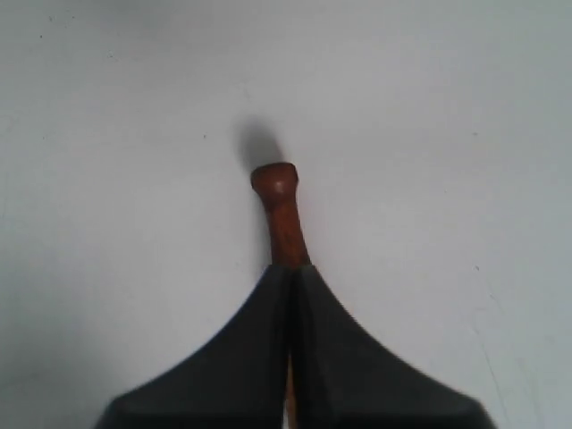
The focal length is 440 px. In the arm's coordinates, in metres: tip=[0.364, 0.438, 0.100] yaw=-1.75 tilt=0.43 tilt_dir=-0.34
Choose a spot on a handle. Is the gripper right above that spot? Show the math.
Handle: pixel (274, 180)
Where the gripper would land: (268, 275)
Offset right in the picture ≈ 0.001 m
Offset up in the picture ≈ 0.047 m
Picture right, in the arm's axes = (cos(yaw), sin(yaw)) = (cos(-1.75), sin(-1.75)) = (-0.178, -0.984)
Picture up, in the arm's axes = (-sin(yaw), cos(yaw)) = (0.984, -0.178)
Move = offset right * picture right + offset up * picture up = 0.001 * (-0.178, -0.984) + 0.047 * (0.984, -0.178) = (0.046, -0.009) m
Goal = tip + move = (0.364, 0.438) + (0.046, -0.009) = (0.410, 0.429) m
Distance to move = sqrt(0.046^2 + (-0.009)^2) = 0.047 m
Lined up (within 0.02 m)? 0.047 >= 0.02, so no
